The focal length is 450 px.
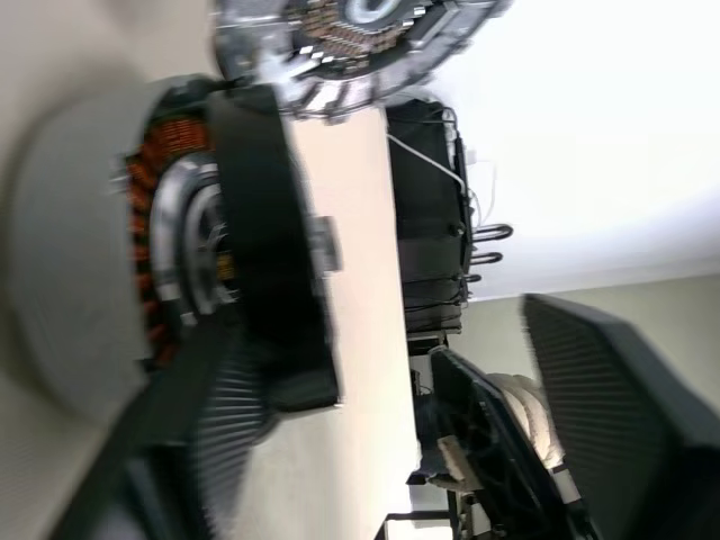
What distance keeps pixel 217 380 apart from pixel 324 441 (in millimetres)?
201

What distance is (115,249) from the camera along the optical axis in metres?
0.077

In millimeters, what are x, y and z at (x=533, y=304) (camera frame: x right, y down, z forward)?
(40, 8, 100)

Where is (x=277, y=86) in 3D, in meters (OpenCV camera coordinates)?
(-0.024, -0.054, 0.128)

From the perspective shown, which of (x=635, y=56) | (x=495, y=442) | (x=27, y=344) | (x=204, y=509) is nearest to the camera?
(x=204, y=509)

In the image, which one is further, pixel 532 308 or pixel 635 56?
pixel 635 56

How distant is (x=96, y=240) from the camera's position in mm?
77

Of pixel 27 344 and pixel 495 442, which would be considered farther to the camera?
pixel 495 442

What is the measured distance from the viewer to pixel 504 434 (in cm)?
16.7

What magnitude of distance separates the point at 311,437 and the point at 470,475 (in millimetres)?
93

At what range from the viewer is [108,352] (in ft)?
0.263

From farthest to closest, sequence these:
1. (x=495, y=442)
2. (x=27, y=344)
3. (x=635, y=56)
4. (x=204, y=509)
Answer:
1. (x=635, y=56)
2. (x=495, y=442)
3. (x=27, y=344)
4. (x=204, y=509)

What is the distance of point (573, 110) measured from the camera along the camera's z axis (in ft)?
3.032

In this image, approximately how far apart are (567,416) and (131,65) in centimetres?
14.3

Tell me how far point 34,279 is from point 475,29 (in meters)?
0.144

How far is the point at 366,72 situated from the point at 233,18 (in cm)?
5.7

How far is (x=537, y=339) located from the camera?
0.321 ft

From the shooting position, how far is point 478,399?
0.551 feet

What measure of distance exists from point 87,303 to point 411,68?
0.126 m

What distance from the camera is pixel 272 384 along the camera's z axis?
9.2 cm

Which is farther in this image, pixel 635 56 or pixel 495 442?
pixel 635 56

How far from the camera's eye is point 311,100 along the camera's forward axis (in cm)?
14.4

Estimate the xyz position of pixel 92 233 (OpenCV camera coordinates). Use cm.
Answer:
(-4.7, -0.7, 7.8)
